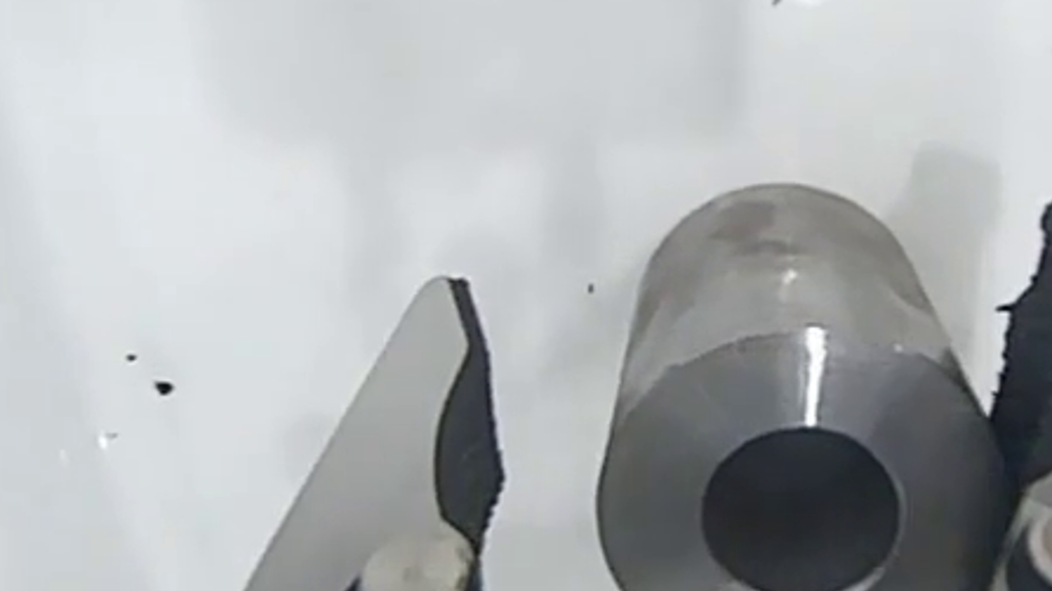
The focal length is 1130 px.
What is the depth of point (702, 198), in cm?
14.3
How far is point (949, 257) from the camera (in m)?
0.144
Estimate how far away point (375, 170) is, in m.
0.144
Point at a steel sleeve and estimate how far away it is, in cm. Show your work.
Pixel: (791, 465)
Edge pixels: (617, 401), (1003, 478)
Apparent size = √((1003 - 617)² + (478 - 401)²) = 394 px
Actual size ≈ 3.5 cm
Distance from the camera = focal length × actual size / apparent size = 1130 × 3.5 / 394 = 10.0 cm
